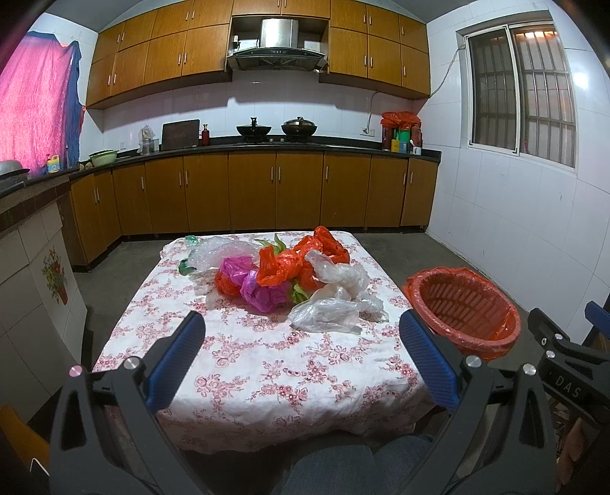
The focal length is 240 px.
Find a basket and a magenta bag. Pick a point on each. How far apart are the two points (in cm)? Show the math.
Basket: pixel (458, 303), depth ≈ 52.4 cm
Magenta bag: pixel (265, 299), depth ≈ 37.6 cm
Gap across the image ≈ 48.6 cm
Depth gap = 52.4 − 37.6 = 14.8 cm
Straight-line distance = √(gap across the image² + depth gap²) = √(48.6² + 14.8²) = 50.8 cm
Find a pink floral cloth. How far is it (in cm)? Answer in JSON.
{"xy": [263, 382], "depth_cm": 25.8}
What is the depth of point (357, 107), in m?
2.112
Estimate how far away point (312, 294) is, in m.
0.402
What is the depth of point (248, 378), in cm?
26.1
